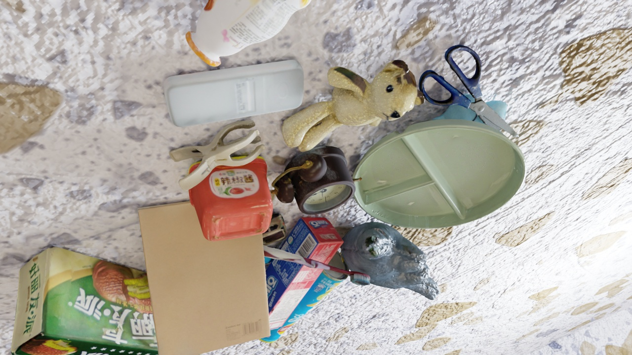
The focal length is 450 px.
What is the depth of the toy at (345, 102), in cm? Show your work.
Edge pixels: (282, 124), (415, 77)
True span across the view ≈ 15.2 cm
Apparent span = √((415 - 282)² + (124 - 77)²) = 141 px
Depth = focal length × true span / apparent span = 450 × 15.2 / 141 = 48.5 cm
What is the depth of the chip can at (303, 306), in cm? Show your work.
Edge pixels: (342, 257), (267, 343)
True span across the view ≈ 19.6 cm
Apparent span = √((342 - 267)² + (343 - 257)²) = 114 px
Depth = focal length × true span / apparent span = 450 × 19.6 / 114 = 77.4 cm
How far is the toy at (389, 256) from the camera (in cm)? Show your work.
Edge pixels: (346, 233), (438, 293)
True span across the view ≈ 17.4 cm
Apparent span = √((438 - 346)² + (293 - 233)²) = 110 px
Depth = focal length × true span / apparent span = 450 × 17.4 / 110 = 71.2 cm
